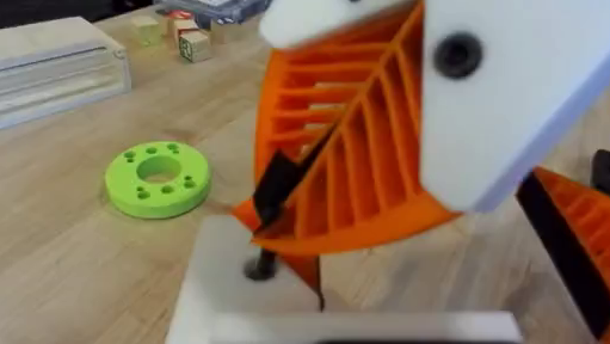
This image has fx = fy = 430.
Question: Roughly how far is the surface at 23,213 from the screw seen at 260,266 in the actual scene (cm)?
Answer: 30.9 cm

Question: Is the surface at 568,42 nearer to the point the photo was taken from than the screw seen at 260,266? Answer yes or no.
Answer: yes

Question: The surface at 7,142 and the white tray seen at 24,62: distance (cm)?
Answer: 8.7 cm

Question: What is the depth value of the white tray seen at 24,62 (cm)?
Answer: 45.1 cm

